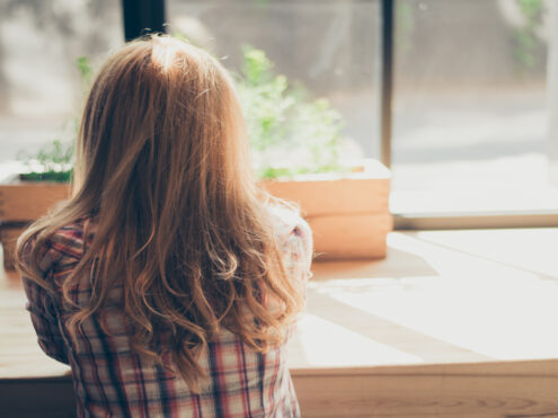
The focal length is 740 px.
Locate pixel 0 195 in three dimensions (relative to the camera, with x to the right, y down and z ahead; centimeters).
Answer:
(-82, -4, 215)

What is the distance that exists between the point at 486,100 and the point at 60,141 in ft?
4.87

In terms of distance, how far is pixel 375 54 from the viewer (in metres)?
2.53

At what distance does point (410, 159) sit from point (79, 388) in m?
1.72

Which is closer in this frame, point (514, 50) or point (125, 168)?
point (125, 168)

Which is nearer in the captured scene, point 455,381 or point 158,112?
point 158,112

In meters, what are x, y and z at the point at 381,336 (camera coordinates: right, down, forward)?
(0.23, 0.29, 1.65)

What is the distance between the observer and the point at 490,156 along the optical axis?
269cm

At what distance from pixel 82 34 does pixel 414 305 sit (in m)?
1.44

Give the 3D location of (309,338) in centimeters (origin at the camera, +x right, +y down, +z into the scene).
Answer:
(7, 29, 165)

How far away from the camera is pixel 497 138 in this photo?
2.67 m

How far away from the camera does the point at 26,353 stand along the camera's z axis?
158 centimetres

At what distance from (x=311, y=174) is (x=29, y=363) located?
42.0 inches

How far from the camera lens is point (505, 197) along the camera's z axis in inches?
108

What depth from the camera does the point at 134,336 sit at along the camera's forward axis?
1056 mm

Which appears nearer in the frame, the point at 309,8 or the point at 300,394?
the point at 300,394

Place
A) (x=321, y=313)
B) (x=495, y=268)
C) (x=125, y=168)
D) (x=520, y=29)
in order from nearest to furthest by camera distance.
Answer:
(x=125, y=168) < (x=321, y=313) < (x=495, y=268) < (x=520, y=29)

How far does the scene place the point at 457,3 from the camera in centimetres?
251

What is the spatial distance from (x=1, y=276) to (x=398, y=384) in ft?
4.06

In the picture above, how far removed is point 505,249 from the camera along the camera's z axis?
235 cm

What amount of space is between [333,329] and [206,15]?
1263 millimetres

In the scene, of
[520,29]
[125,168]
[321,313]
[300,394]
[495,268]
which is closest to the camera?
[125,168]

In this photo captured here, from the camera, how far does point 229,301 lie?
1.07m
